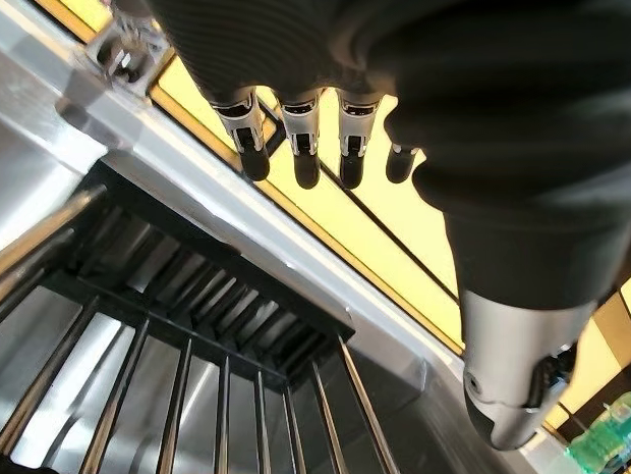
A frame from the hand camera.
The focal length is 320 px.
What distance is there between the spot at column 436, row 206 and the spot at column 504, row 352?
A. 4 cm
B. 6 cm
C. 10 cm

A

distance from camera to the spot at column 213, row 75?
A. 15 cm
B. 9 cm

B

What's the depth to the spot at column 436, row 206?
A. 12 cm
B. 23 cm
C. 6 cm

C

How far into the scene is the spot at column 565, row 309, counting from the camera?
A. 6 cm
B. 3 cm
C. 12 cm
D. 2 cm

A

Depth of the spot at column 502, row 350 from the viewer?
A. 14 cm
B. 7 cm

B

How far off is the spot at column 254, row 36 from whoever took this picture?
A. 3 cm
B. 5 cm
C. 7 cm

C

